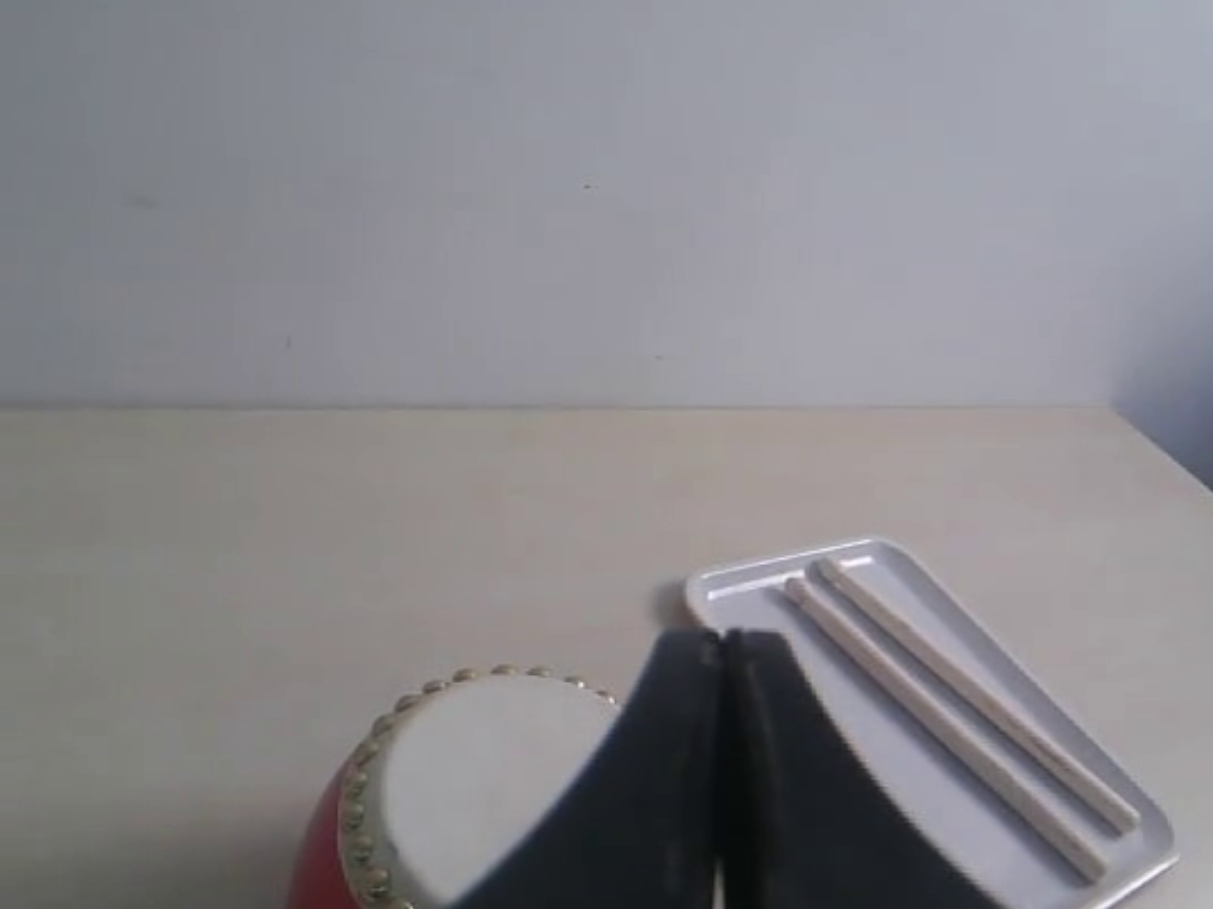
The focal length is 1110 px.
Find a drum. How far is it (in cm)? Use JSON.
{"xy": [470, 758], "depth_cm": 37.1}
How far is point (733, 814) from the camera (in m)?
0.096
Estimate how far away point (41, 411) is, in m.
0.602
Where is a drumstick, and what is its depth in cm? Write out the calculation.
Location: (858, 647)
Endpoints: (788, 580), (1104, 873)
Span in the image = √((1104 - 788)² + (873 - 580)²) = 431 px
Actual span ≈ 22.9 cm
Depth = focal length · actual span / span in the image = 1110 · 22.9 / 431 = 59.0 cm
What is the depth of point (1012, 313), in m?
0.948
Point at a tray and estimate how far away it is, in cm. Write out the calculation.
Location: (955, 810)
Endpoints: (773, 558), (1126, 894)
Span in the image = √((1126 - 773)² + (894 - 558)²) = 487 px
Actual span ≈ 26.2 cm
Depth = focal length · actual span / span in the image = 1110 · 26.2 / 487 = 59.7 cm
